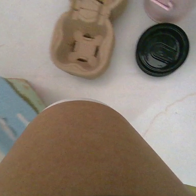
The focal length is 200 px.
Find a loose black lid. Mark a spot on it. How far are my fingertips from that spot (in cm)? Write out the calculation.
Where the fingertips would meet: pixel (88, 192), depth ≈ 9.4 cm
Loose black lid: pixel (162, 49), depth ≈ 36.5 cm
Forward = object depth - fingertip depth = 36.5 - 9.4 = 27.1 cm
Right of the fingertips ≈ 14.1 cm
Down from the fingertips ≈ -16.7 cm
Straight-line distance = sqrt(forward^2 + right^2 + down^2) = sqrt(27.1^2 + 14.1^2 + (-16.7)^2) = 34.8 cm
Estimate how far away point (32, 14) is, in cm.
44.1
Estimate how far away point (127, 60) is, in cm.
40.4
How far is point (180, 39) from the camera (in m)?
0.348
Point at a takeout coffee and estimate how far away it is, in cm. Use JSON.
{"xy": [76, 152], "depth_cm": 6.2}
